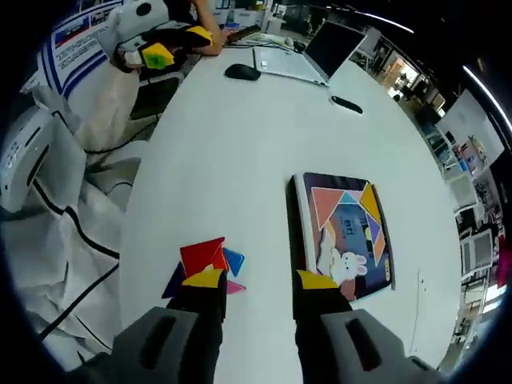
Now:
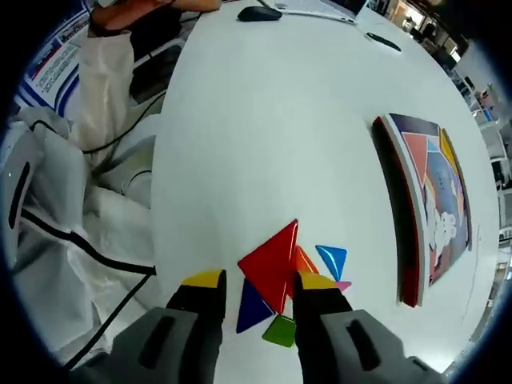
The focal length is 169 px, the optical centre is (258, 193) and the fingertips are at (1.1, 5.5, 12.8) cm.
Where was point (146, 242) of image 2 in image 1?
[117, 233]
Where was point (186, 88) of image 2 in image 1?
[170, 126]
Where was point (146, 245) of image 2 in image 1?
[116, 235]
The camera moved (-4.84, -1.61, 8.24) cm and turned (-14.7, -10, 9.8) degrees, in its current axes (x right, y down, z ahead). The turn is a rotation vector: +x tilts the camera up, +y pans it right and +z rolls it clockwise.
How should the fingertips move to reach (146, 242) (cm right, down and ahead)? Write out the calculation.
In image 1: (117, 233)
Lens distortion: too large to triangulate
Estimated depth: about 14.5 cm
Right of the camera: about -11.9 cm
Down from the camera: about 5.2 cm
From the fingertips = (right, down, depth) - fingertips = (-11.9, 5.2, 14.5) - (1.1, 5.5, 12.8) = (-13.0, -0.3, 1.7) cm
Between the fingers? no
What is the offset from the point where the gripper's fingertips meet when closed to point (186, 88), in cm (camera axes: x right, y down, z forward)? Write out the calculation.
In image 1: (170, 126)
Lens distortion: too large to triangulate
Estimated depth: about 17.2 cm
Right of the camera: about -9.4 cm
Down from the camera: about -13.5 cm
From the fingertips = (right, down, depth) - fingertips = (-9.4, -13.5, 17.2) - (1.1, 5.5, 12.8) = (-10.5, -19.0, 4.4) cm
Between the fingers? no
